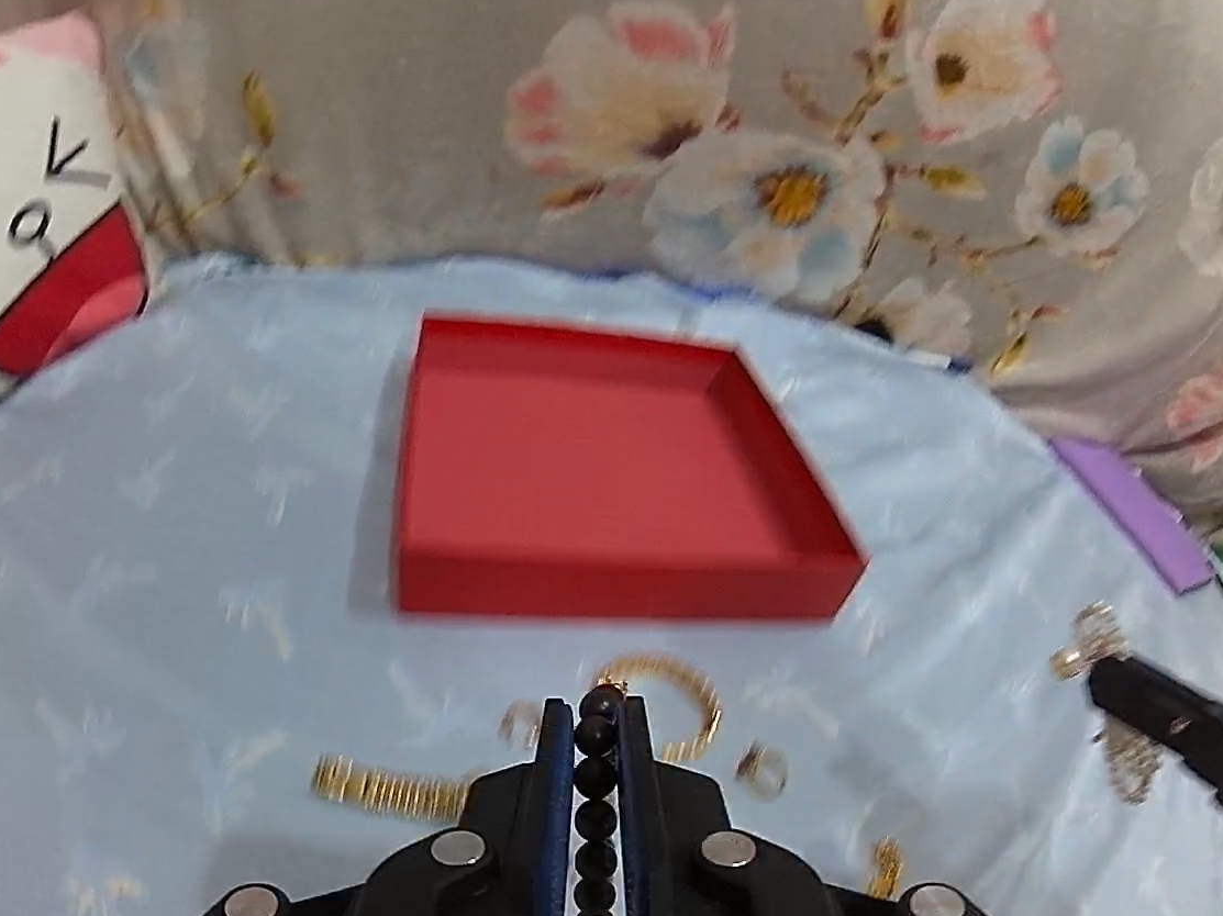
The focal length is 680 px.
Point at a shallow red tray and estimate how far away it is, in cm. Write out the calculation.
Location: (570, 470)
Edges: (400, 463), (818, 480)
Size in pixels = √((818 − 400)² + (480 − 463)²) = 418 px
Actual size ≈ 25.8 cm
Depth = focal length × actual size / size in pixels = 680 × 25.8 / 418 = 42.0 cm
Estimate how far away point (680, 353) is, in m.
0.51
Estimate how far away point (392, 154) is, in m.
0.50
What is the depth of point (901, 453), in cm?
51.8
